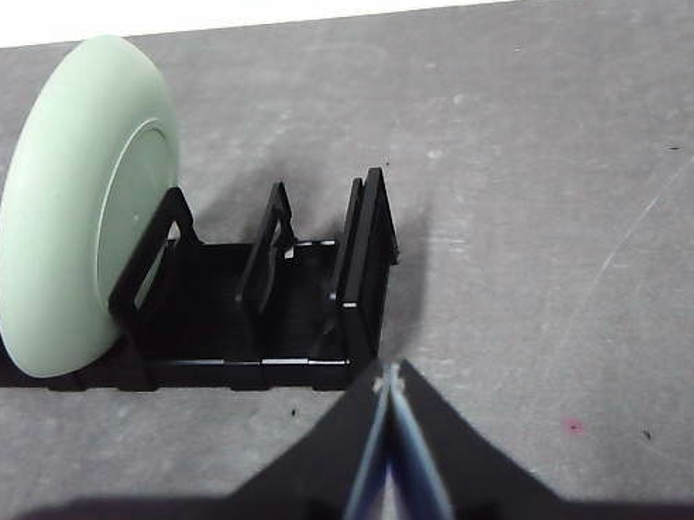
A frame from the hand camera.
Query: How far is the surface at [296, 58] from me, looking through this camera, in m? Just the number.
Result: 0.686
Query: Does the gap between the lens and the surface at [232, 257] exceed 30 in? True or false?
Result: false
